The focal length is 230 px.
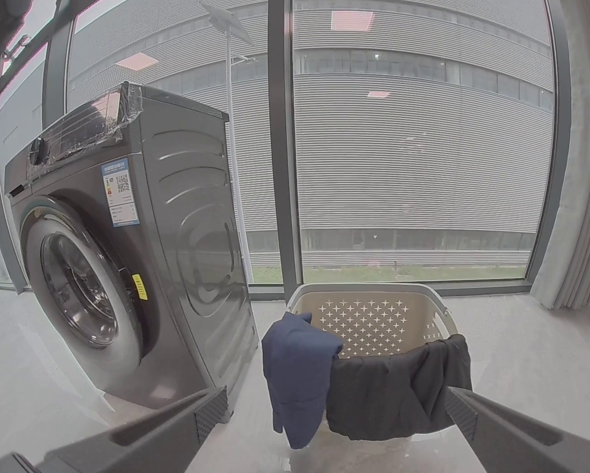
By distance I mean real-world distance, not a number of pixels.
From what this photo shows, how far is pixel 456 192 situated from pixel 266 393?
1215 millimetres

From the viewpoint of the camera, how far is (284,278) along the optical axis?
1.08 meters

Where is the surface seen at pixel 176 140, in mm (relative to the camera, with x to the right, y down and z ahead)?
(-242, -198, 452)

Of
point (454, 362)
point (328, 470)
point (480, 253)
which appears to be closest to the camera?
point (454, 362)

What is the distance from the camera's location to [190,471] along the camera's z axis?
1.344 feet

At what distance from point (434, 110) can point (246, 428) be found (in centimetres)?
143.1

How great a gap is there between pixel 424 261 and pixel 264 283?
0.88 meters

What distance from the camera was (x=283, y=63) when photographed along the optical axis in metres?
0.82

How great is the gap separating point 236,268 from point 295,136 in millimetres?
659

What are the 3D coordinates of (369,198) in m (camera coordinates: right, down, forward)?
(0.350, -0.185, 1.082)

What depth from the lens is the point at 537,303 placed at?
861 millimetres

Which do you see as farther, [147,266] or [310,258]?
[310,258]

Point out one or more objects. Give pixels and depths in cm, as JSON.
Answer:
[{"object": "blue garment", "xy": [298, 374], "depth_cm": 36.8}, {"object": "grey washing machine", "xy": [140, 242], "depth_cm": 38.0}, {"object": "beige laundry basket", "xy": [366, 314], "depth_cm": 62.5}, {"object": "black garment", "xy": [398, 391], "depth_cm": 35.0}]

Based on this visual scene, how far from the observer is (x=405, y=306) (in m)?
0.59

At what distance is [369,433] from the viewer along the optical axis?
0.38m

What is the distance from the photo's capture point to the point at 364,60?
2.960ft

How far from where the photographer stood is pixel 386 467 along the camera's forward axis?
375 mm

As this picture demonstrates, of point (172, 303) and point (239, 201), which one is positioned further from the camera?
point (239, 201)
